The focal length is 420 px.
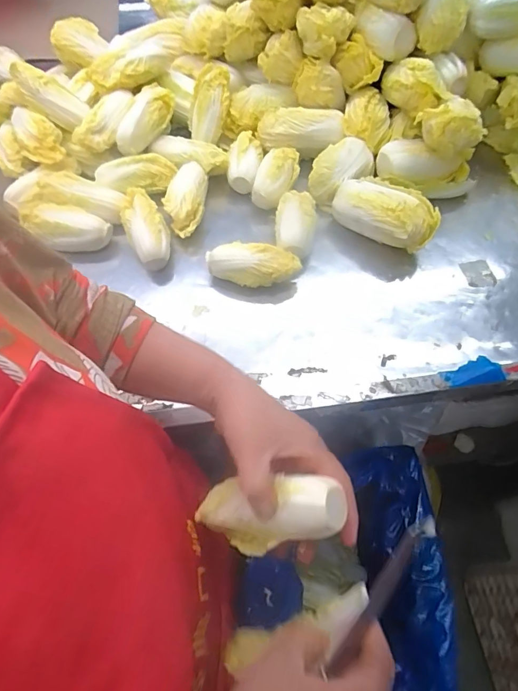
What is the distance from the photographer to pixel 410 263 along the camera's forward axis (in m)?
0.578

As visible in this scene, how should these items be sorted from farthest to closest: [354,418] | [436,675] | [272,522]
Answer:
[354,418], [436,675], [272,522]

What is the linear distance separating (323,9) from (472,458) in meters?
0.970

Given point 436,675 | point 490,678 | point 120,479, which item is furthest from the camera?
point 490,678

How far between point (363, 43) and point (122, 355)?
1.944 feet

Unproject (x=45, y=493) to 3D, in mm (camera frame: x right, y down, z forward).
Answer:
(-88, 61, 184)

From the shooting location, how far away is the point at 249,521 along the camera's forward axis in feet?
1.021

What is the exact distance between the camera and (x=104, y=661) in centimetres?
18.7

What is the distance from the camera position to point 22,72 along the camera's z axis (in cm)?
59.1

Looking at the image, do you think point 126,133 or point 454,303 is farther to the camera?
point 126,133

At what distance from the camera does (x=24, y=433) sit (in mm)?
184

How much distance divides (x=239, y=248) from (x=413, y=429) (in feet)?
1.838

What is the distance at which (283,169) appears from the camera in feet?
1.981

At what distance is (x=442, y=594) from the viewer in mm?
560

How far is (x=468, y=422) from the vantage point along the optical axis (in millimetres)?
943

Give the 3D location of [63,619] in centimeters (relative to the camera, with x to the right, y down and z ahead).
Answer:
(-7.6, 10.7, 17.5)

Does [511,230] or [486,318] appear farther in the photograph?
[511,230]

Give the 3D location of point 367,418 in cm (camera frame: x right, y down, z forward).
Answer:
(22.3, 14.8, 85.9)

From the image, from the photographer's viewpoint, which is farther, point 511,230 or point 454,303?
point 511,230

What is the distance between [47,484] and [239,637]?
24.4 centimetres

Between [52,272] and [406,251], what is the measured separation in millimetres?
454

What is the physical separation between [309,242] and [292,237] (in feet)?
0.081

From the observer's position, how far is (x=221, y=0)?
0.682m
